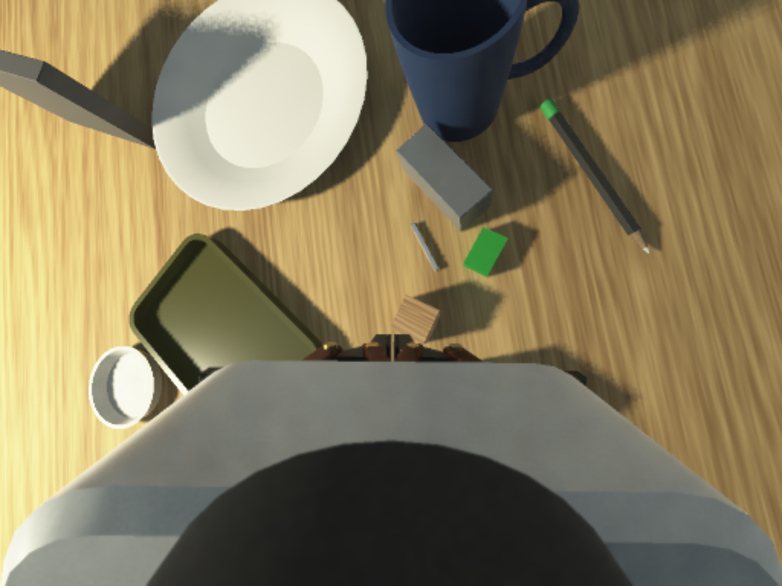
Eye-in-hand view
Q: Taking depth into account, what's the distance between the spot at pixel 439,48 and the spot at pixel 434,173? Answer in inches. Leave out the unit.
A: 4
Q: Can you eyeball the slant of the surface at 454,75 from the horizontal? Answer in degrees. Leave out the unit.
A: 88
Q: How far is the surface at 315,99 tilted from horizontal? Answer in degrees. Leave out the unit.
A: 1
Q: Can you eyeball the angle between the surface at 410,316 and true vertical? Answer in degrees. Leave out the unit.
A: 90
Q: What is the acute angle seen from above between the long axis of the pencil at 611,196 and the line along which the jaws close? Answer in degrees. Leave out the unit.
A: 62
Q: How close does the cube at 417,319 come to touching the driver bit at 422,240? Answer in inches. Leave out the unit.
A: 1
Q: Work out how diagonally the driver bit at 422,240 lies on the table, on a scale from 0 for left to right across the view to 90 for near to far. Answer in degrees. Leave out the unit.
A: 64
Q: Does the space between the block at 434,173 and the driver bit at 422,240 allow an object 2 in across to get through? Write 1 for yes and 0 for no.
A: 0
